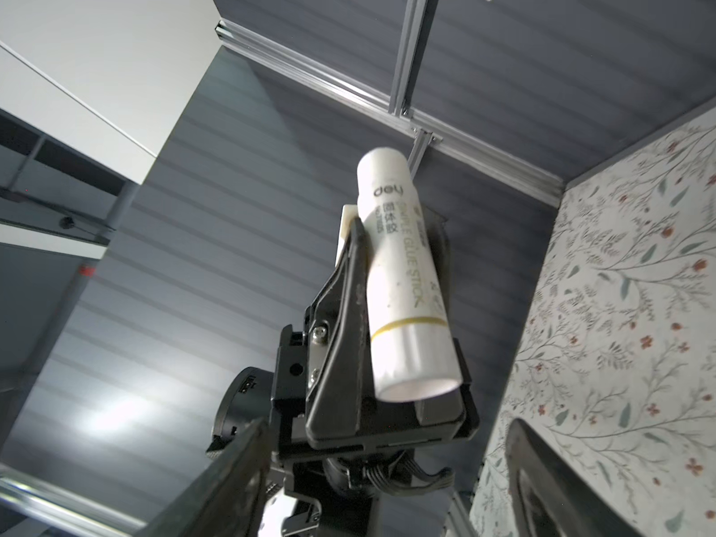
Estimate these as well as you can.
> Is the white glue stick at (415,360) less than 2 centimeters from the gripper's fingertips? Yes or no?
no
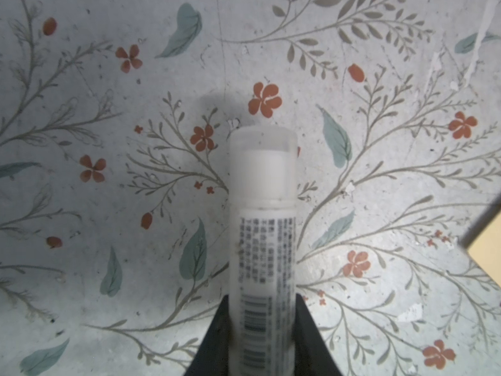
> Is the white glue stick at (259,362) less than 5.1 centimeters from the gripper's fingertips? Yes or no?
yes
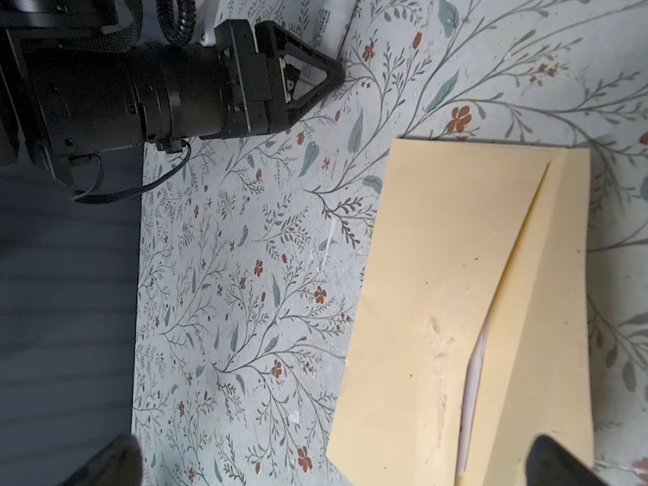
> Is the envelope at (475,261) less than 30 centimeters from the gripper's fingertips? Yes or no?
yes
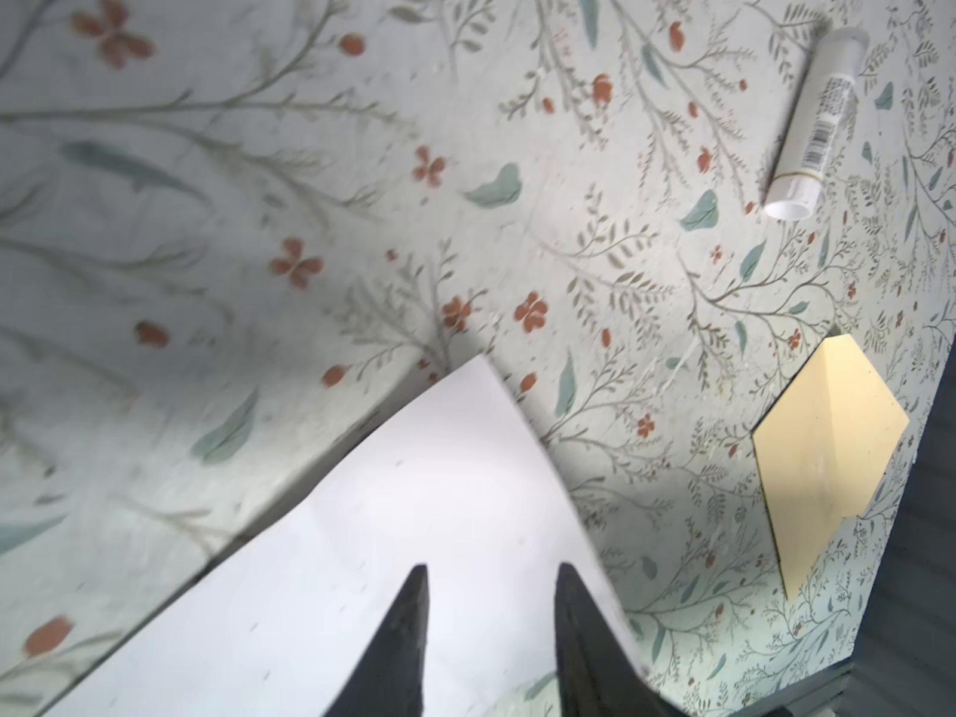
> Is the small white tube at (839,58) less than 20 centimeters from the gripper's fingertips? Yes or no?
no
